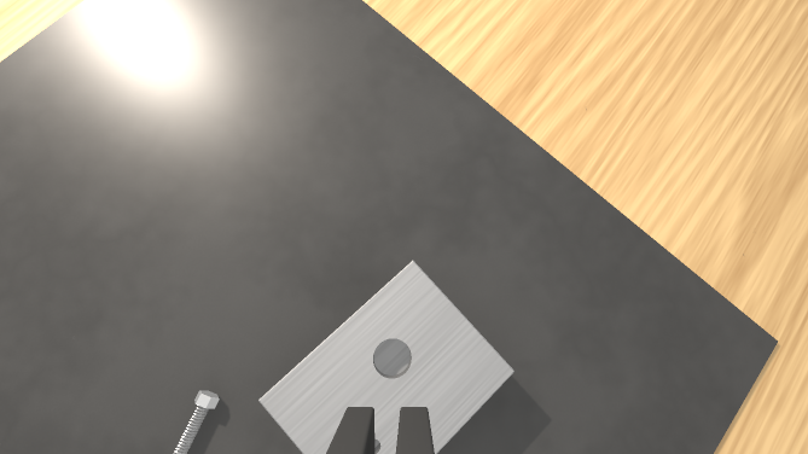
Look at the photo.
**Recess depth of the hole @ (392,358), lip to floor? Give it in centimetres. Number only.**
1

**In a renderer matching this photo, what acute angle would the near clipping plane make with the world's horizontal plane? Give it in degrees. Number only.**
13

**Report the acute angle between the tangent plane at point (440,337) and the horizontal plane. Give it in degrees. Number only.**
0

